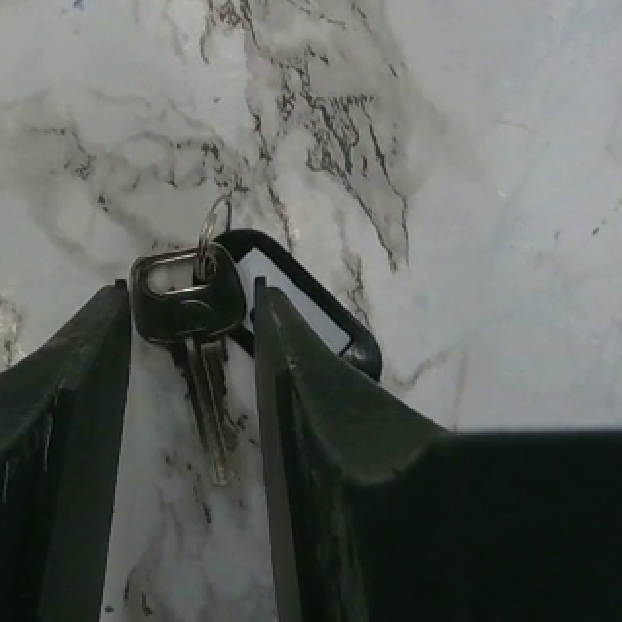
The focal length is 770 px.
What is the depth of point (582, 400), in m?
0.173
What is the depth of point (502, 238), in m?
0.171
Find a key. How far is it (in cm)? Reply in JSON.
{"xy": [188, 318], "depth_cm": 16.4}
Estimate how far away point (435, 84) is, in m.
0.170
